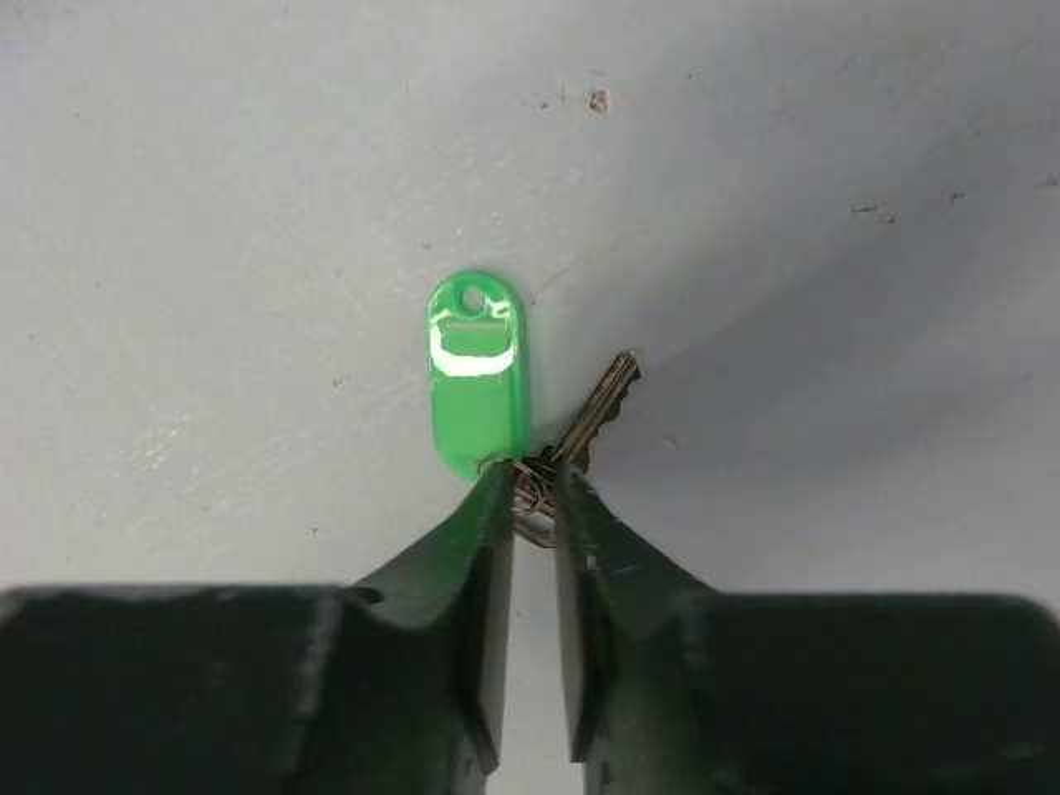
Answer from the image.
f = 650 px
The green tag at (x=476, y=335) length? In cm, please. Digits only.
4.4
